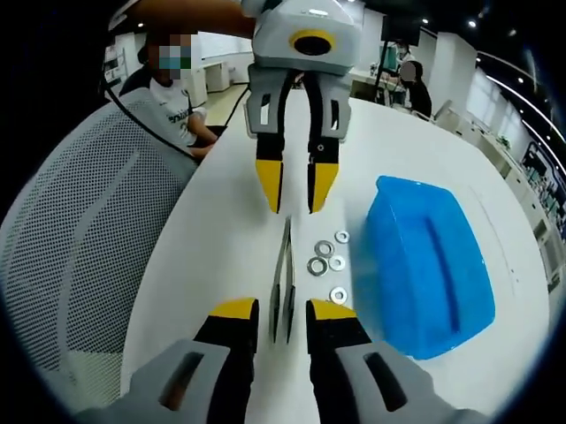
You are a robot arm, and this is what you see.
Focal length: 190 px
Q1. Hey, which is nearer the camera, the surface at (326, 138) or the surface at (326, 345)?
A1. The surface at (326, 345) is the nearer one.

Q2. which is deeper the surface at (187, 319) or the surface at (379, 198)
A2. the surface at (379, 198)

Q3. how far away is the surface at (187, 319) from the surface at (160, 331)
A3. Around 3.1 centimetres, point to point.

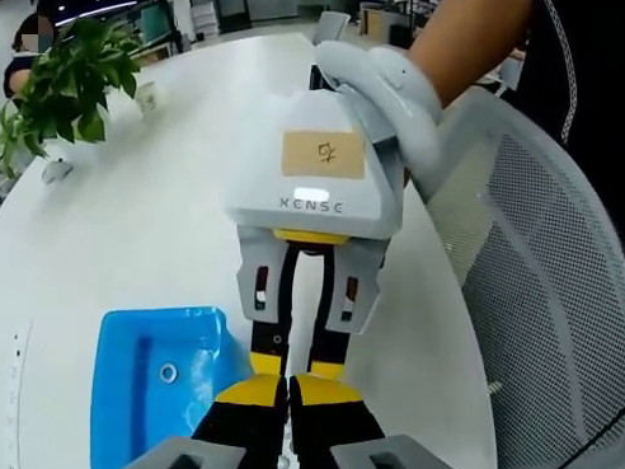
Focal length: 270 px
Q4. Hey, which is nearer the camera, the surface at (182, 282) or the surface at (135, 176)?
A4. The surface at (182, 282) is the nearer one.

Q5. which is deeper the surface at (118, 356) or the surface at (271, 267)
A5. the surface at (118, 356)

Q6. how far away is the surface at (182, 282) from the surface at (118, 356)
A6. Around 10.6 centimetres, point to point.

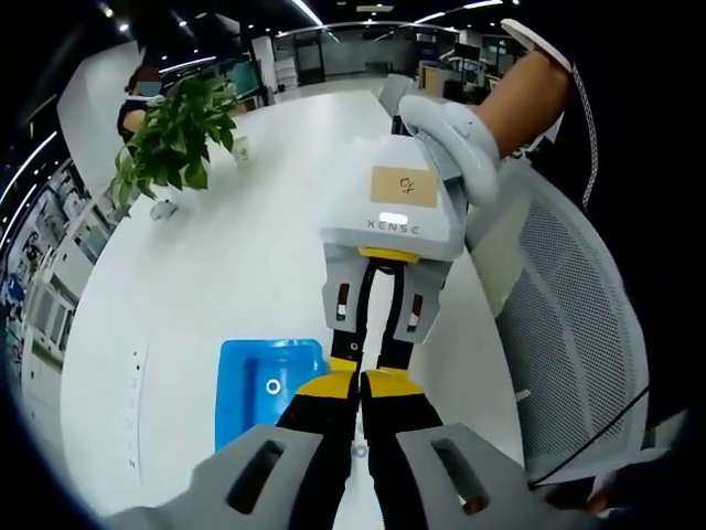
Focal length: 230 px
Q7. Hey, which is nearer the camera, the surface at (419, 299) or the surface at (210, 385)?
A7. The surface at (419, 299) is the nearer one.

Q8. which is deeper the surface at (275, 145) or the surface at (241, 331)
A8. the surface at (275, 145)

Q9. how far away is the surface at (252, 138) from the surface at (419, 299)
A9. Around 97.5 centimetres, point to point.

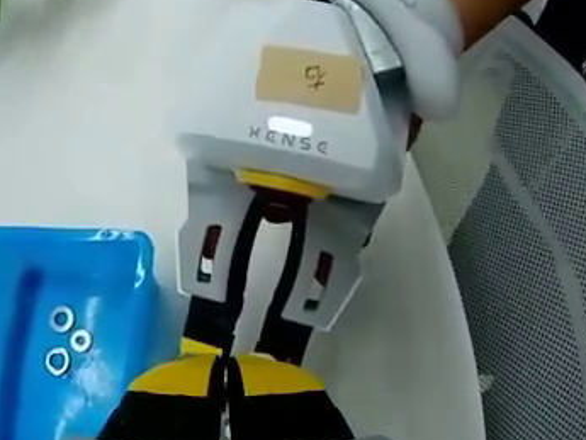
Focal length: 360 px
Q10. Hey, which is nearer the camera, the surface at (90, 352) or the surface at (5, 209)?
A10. The surface at (90, 352) is the nearer one.

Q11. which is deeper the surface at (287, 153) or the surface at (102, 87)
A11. the surface at (102, 87)

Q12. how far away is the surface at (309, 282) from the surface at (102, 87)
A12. Around 33.0 centimetres, point to point.

